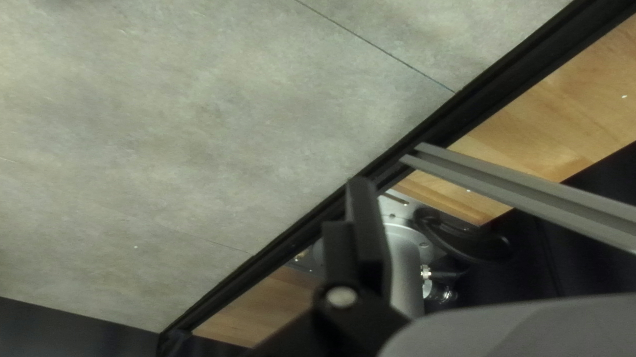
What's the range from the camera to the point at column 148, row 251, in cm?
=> 58.7
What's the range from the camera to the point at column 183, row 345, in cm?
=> 80.9
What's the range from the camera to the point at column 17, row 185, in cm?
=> 49.4
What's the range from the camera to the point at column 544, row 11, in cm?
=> 31.1
